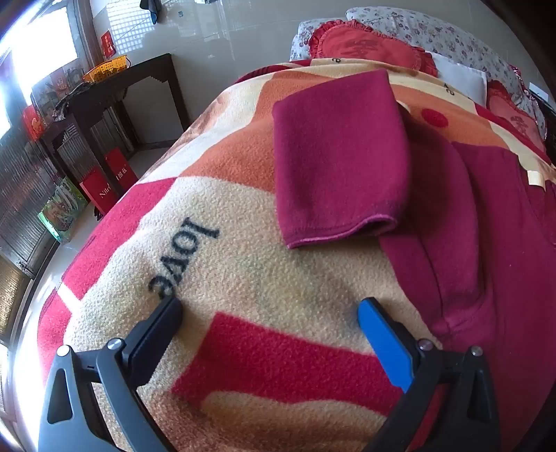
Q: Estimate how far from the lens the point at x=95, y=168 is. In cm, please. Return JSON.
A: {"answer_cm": 89.4}
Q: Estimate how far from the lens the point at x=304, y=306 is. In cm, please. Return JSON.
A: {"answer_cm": 10.0}
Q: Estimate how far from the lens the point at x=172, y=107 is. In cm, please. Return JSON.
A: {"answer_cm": 132.9}
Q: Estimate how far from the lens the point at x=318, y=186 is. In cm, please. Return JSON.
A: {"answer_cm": 12.1}
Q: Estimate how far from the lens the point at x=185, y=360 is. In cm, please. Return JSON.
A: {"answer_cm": 8.3}
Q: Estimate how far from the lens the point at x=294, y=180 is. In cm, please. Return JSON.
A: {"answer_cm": 12.6}
